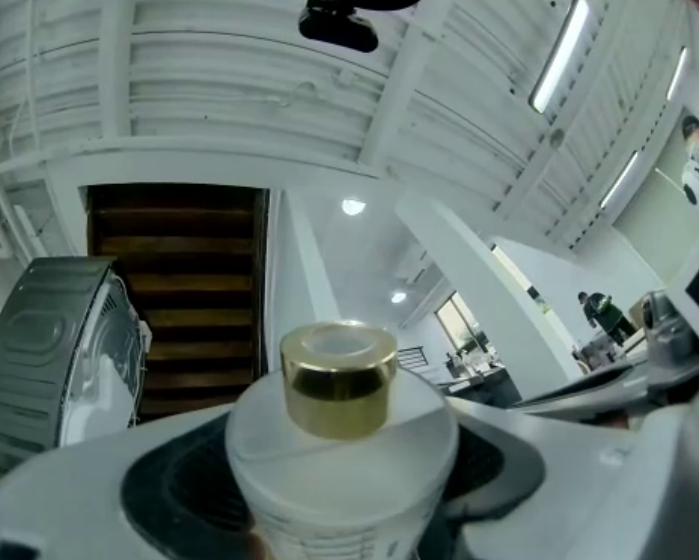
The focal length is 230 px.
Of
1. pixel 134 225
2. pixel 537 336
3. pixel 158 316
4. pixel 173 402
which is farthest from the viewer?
pixel 173 402

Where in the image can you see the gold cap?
(339, 378)

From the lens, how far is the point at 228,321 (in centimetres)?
169.7

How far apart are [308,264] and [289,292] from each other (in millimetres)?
194

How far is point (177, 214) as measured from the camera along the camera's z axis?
4.118 feet

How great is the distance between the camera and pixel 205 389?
1.73m

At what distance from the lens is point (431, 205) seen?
1300 millimetres

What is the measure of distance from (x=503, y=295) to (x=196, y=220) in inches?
74.82

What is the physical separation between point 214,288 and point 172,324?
44.8 cm

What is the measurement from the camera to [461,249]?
1.15 m

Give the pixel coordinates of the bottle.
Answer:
(341, 483)

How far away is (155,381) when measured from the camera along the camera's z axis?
145.3cm

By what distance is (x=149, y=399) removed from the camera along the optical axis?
4.786 feet

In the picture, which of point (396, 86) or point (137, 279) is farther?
point (137, 279)

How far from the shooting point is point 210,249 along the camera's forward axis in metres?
1.46

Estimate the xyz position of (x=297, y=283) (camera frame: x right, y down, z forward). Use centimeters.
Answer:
(-21.1, 1.4, 90.1)

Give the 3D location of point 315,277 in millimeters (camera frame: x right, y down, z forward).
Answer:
(-128, -9, 851)

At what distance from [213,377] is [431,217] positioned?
7.187ft
